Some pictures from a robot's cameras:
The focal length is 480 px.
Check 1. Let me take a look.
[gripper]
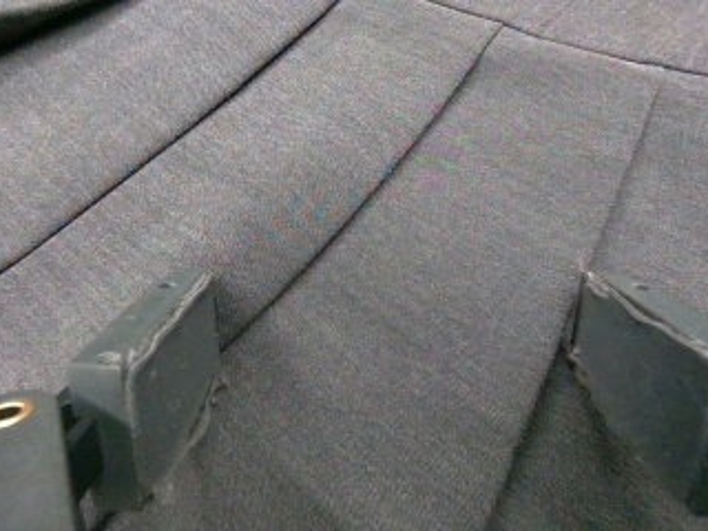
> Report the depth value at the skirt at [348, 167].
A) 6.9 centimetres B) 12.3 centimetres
B)
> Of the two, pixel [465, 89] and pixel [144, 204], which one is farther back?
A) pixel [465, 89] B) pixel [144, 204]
A)
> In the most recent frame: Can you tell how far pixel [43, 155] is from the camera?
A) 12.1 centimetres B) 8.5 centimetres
A)
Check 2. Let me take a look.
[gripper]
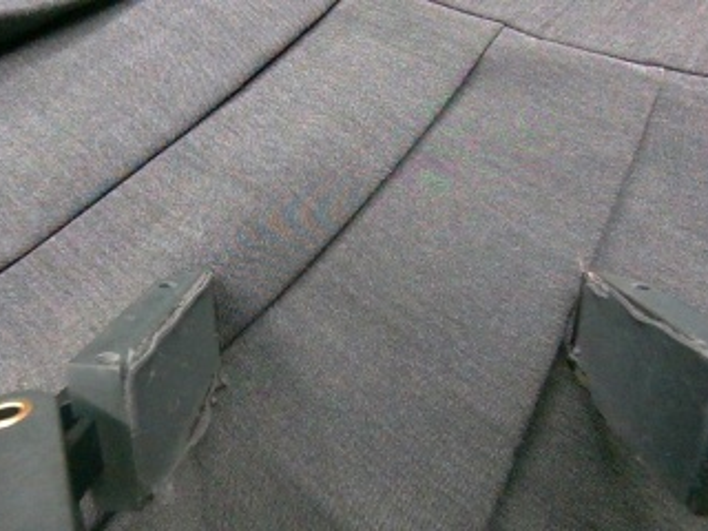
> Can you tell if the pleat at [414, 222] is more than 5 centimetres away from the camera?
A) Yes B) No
A)
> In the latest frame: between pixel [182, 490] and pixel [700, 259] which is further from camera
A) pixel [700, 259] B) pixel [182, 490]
A)
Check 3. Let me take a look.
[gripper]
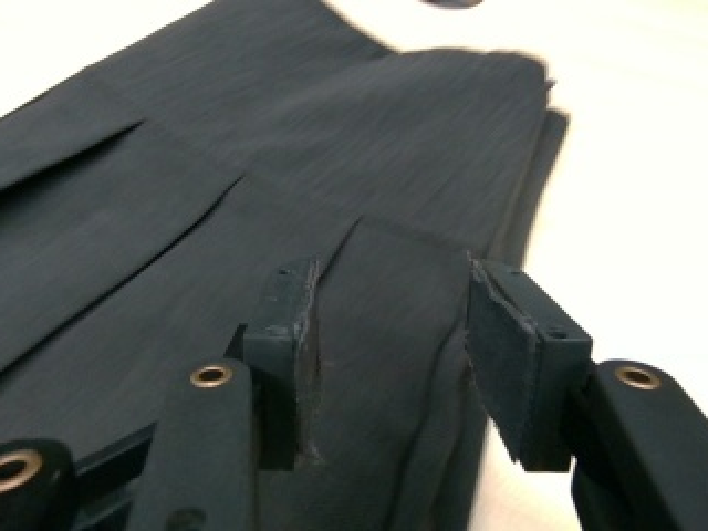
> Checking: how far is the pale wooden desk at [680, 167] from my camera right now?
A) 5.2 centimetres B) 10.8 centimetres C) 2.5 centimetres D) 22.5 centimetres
D)
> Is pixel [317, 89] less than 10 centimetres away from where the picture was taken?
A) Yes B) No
B)
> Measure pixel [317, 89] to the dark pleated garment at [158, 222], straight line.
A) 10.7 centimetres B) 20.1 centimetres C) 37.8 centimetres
A)
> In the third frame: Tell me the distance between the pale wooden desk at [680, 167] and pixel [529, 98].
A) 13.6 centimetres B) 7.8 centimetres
B)
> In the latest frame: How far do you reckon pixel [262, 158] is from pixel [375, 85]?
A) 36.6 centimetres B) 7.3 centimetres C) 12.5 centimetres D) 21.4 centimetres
B)
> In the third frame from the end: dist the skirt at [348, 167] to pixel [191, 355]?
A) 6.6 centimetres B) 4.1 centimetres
A)
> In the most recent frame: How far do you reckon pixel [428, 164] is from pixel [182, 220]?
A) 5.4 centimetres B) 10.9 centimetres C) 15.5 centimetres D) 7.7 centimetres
B)
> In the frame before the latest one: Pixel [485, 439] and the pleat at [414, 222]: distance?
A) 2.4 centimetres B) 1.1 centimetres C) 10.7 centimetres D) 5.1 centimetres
D)
